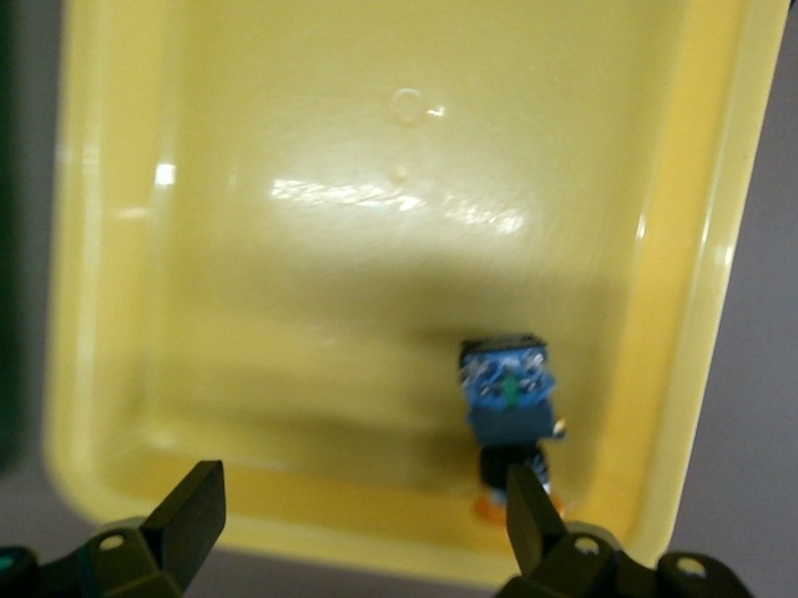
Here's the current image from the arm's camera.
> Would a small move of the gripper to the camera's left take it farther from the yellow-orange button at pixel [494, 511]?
yes
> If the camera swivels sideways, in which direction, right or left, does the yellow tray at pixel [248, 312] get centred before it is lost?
left
